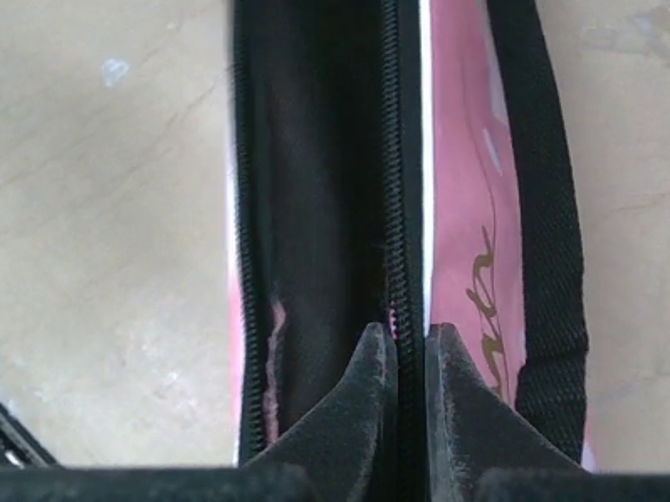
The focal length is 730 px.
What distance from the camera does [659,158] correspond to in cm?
36.9

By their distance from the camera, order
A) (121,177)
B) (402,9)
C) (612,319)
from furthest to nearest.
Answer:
(121,177)
(612,319)
(402,9)

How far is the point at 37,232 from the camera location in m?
0.435

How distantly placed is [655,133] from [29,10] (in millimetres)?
367

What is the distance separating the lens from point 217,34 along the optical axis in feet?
1.403

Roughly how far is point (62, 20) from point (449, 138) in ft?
1.148

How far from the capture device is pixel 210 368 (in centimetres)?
40.5

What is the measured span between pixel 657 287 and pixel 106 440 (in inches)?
12.07

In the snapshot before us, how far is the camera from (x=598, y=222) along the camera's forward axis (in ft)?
1.221

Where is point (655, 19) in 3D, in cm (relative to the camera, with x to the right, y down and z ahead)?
(17.4, -12.6, 37.8)

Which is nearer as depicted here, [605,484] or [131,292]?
[605,484]

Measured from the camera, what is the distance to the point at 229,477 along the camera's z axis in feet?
0.115

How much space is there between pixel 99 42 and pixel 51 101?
44mm

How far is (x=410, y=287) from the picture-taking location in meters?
0.142

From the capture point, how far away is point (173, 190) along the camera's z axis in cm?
42.1

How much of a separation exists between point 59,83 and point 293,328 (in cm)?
32.0

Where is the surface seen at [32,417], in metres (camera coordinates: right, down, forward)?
(-0.165, 0.092, 0.422)

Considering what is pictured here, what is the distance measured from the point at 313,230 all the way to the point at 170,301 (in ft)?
0.773

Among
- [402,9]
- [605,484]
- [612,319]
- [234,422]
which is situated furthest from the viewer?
[234,422]

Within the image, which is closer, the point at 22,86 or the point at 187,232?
the point at 187,232

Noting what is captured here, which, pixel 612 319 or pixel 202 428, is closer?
pixel 612 319

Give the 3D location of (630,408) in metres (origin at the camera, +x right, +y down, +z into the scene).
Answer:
(0.152, 0.081, 0.358)

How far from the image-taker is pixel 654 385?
0.357 meters
